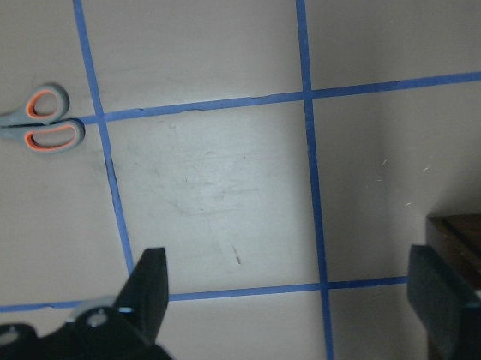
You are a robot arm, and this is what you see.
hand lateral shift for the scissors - 0.291 m left.
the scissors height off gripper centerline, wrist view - 0.009 m up.
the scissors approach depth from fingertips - 0.307 m.
